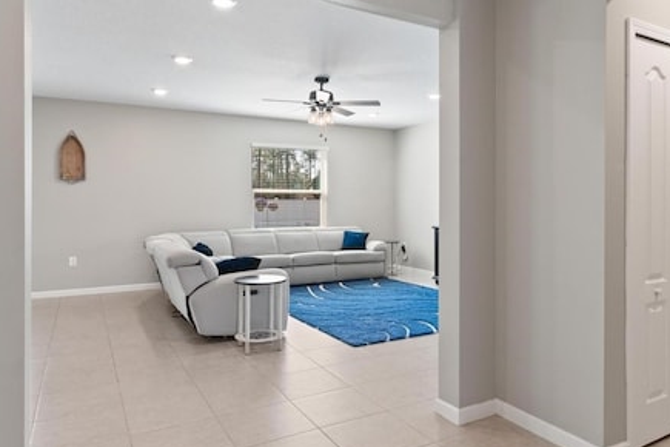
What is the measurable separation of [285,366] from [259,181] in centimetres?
474

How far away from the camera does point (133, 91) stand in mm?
6395

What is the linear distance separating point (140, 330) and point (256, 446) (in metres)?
2.88

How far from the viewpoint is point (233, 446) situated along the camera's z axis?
271 centimetres

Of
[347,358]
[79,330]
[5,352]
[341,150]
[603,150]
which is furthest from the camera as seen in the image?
[341,150]

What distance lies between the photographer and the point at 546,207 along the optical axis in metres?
2.64

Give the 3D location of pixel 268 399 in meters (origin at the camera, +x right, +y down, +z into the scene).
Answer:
(-0.42, 1.15, 3.33)

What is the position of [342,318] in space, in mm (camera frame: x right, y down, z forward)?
(97, 1040, 5538)

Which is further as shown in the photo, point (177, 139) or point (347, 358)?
point (177, 139)

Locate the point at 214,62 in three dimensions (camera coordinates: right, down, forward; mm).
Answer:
(-1201, -1629, 5043)

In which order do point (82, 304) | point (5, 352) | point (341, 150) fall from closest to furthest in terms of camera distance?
point (5, 352), point (82, 304), point (341, 150)

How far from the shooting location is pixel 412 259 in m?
9.03

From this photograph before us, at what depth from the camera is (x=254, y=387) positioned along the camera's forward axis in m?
3.56

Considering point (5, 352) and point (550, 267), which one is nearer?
point (5, 352)

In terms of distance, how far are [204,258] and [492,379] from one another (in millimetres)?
2872

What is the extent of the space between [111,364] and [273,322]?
1.37m

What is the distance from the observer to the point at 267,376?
378cm

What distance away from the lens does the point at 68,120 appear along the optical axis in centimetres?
697

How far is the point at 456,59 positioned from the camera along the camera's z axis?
9.21 feet

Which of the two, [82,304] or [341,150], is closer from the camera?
[82,304]

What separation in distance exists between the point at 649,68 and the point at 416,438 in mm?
2320

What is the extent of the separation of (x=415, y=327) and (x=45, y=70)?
474 cm

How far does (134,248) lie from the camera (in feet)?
24.1
